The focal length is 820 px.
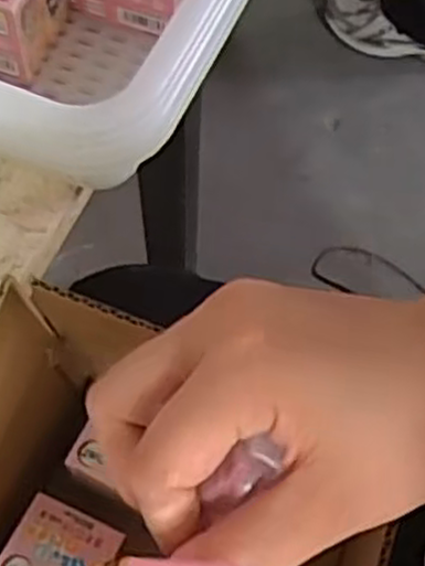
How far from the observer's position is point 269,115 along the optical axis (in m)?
1.315

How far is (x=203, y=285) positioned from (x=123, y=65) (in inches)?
10.19

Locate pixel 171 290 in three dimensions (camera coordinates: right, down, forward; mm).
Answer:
(-34, 6, 690)

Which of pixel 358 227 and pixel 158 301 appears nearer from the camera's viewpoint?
pixel 158 301

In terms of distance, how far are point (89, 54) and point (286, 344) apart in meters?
0.292

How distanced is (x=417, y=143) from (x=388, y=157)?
0.178ft

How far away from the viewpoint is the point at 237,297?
0.889ft

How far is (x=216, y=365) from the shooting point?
24.4 centimetres

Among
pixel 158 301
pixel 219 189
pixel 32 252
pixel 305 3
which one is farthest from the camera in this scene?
pixel 305 3

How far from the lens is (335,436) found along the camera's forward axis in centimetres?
24.8

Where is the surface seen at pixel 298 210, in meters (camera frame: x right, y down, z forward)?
(0.138, -0.117, 1.313)

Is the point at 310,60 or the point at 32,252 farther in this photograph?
the point at 310,60

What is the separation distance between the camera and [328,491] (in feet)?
0.821

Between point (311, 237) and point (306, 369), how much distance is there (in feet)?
3.521

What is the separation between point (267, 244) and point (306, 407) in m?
1.064

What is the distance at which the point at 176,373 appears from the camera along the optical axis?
26.7 centimetres

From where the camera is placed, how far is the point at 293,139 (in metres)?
1.321

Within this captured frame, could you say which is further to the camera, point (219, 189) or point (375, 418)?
point (219, 189)

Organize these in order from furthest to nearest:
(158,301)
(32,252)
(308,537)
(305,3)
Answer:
(305,3), (158,301), (32,252), (308,537)

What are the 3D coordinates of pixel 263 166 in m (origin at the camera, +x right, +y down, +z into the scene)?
(0.082, -0.189, 1.313)

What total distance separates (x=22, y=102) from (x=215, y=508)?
0.186 metres

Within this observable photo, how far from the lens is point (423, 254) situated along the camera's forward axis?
4.315 feet

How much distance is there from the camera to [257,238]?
4.271ft
